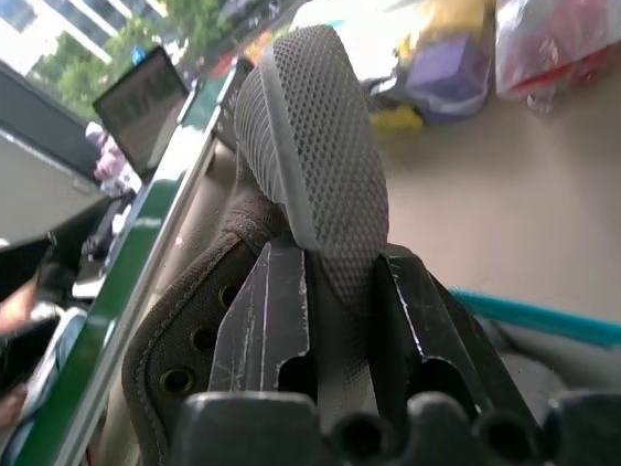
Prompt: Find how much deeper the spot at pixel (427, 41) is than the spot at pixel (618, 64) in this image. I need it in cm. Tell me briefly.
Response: 10.3 centimetres, approximately.

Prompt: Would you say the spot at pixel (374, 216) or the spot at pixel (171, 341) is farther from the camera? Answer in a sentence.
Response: My answer is the spot at pixel (171, 341).

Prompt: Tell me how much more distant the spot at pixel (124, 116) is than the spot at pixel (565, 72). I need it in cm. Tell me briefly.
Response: Roughly 61.6 centimetres.

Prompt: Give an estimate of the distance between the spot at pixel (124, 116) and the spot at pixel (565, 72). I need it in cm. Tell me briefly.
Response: 84.7 centimetres

